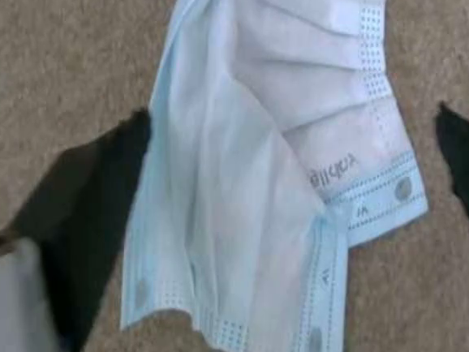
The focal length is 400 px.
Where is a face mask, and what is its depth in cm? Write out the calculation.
Location: (280, 165)
Opposite edges: (150, 102), (411, 150)
Size in pixels = sqrt((411 - 150)^2 + (150 - 102)^2) = 265 px
Actual size ≈ 9.8 cm
Distance from the camera = focal length * actual size / size in pixels = 400 * 9.8 / 265 = 14.8 cm
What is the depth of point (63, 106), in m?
0.165
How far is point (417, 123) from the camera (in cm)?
15.5
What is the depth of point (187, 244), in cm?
13.8
